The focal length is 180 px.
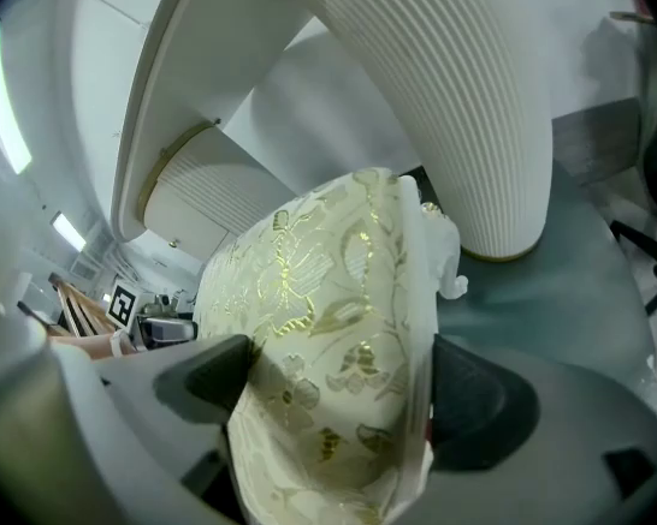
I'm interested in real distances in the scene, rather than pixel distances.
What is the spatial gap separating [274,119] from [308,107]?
0.427ft

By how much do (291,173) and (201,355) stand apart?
782mm

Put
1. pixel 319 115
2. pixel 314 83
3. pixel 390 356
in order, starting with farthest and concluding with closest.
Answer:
pixel 319 115
pixel 314 83
pixel 390 356

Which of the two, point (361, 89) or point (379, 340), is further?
point (361, 89)

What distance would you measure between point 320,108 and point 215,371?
67.3 cm

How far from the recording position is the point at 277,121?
514 millimetres

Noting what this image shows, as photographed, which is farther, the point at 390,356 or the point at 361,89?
the point at 361,89

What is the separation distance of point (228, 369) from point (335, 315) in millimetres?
69

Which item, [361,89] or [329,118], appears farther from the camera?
[329,118]

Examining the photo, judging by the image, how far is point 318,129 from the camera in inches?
20.81

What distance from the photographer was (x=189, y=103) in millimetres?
300

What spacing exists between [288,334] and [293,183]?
784 mm

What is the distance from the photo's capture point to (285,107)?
467 millimetres

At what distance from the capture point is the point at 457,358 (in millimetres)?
76

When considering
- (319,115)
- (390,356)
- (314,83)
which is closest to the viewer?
(390,356)

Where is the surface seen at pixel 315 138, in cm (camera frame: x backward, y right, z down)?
(-56.3, -4.7, -44.3)

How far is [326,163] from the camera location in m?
0.66

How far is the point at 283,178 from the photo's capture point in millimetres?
745

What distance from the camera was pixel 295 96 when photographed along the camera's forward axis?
1.421ft

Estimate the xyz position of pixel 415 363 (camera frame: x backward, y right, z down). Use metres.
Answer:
(-0.080, 0.043, 0.051)

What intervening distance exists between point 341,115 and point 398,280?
62.4cm

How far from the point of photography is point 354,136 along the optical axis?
1.774 feet

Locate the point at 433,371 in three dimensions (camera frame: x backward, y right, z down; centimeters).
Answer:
(-8.8, 6.0, 6.4)
